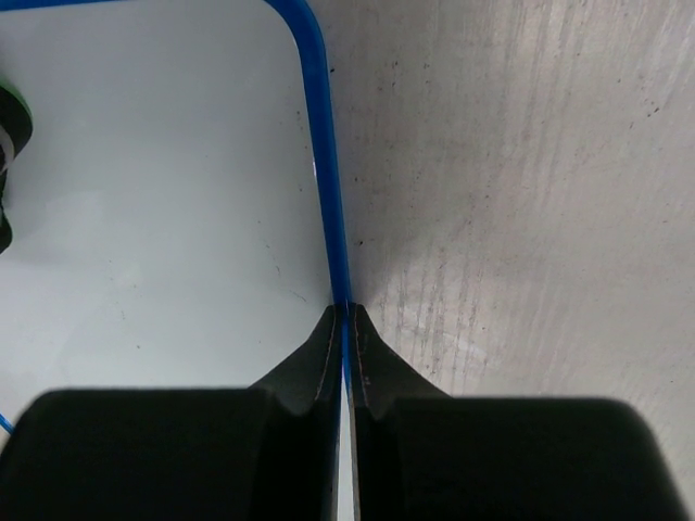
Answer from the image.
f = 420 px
Operator: Estimate how far from the lens pixel <438, 221> is. In inches, please. Just the number.
Robot: 5.0
Operator: Give the depth of pixel <544, 49> relative to the camera. In inches, please. Just the number.
Robot: 3.8
Operator: Between pixel <378, 201> and pixel <378, 292>, how much farther out is the latter? In inches, please. Just the number.
Robot: 0.8
Operator: Quick one: depth of pixel <661, 86>? In inches, please. Just the number.
Robot: 3.8
